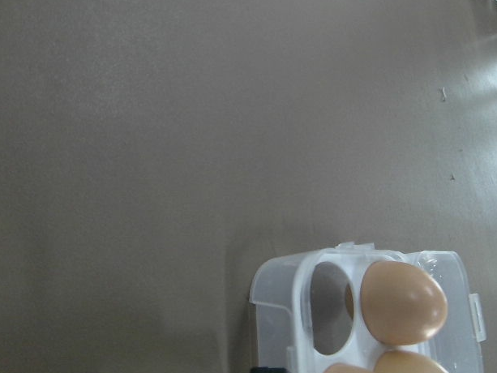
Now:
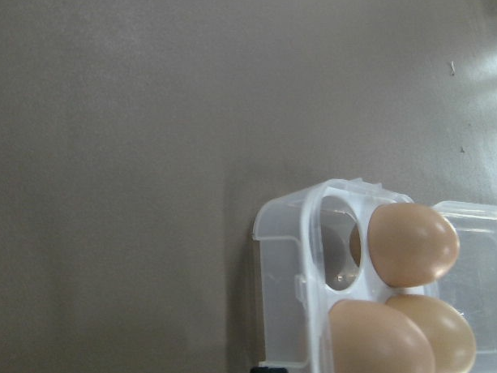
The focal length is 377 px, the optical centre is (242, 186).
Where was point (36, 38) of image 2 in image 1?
[13, 111]
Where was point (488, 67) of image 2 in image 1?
[481, 89]
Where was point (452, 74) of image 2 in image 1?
[443, 100]
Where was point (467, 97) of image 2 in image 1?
[458, 122]
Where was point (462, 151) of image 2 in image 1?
[452, 178]
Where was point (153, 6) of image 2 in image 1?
[135, 64]
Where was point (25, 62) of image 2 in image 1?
[1, 136]
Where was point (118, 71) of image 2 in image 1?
[97, 136]
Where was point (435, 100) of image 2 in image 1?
[425, 129]
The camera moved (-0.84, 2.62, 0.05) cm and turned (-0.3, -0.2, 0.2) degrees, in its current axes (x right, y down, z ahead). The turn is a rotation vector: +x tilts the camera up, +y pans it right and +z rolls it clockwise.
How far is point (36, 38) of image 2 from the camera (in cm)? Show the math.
In image 1: (13, 111)
Lens distortion: small
Without the rotation = (13, 111) rotated by (0.3, 0.2, -0.2) degrees = (14, 110)
Shift in y = 110 - 38 = 72 px
Pixels from centre = 110 - 186 = -76 px
Depth = (focal length · move down - pixels from centre · move ahead) / shift = (377 · 2.62 - (-76) · 0.05) / 72 = (987.74 - (-3.8)) / 72 = 991.54 / 72 = 13.8 cm
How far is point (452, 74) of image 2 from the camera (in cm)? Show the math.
In image 1: (443, 100)
Lens distortion: small
Without the rotation = (443, 100) rotated by (0.3, 0.2, -0.2) degrees = (445, 97)
Shift in y = 97 - 74 = 23 px
Pixels from centre = 97 - 186 = -89 px
Depth = (focal length · move down - pixels from centre · move ahead) / shift = (377 · 2.62 - (-89) · 0.05) / 23 = (987.74 - (-4.45)) / 23 = 992.19 / 23 = 43.1 cm
